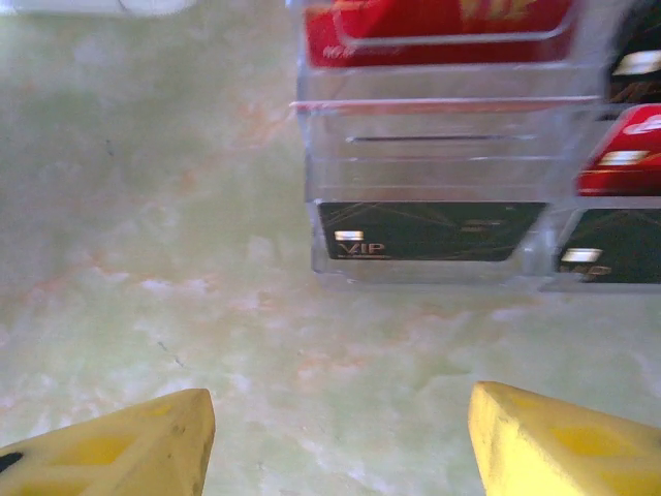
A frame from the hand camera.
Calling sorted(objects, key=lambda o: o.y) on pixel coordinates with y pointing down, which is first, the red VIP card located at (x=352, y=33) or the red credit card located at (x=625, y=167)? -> The red VIP card.
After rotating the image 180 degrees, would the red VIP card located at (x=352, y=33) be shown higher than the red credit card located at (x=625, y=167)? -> No.
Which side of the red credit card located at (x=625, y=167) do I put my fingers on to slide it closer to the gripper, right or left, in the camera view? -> Right.
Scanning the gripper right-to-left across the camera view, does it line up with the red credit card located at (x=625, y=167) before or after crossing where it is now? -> Before.
